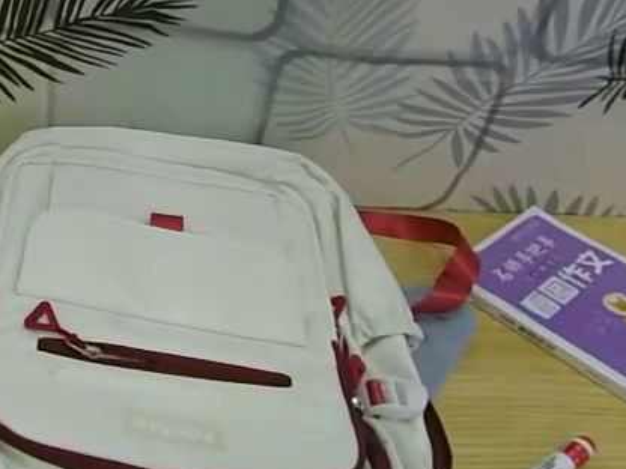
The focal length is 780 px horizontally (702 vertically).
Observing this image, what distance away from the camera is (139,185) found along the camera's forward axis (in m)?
0.62

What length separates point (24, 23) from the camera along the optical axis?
0.58 m

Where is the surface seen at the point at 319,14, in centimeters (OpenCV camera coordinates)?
(0.7, -19.4, 62.7)

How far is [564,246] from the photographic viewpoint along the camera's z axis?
807mm

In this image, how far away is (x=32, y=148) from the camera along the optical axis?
63.3 cm

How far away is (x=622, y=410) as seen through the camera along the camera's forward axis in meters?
0.68

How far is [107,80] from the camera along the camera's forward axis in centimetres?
65.7

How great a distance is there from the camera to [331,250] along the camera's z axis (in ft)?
2.16

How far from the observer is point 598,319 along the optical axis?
0.74 meters

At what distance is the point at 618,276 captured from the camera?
2.582 ft
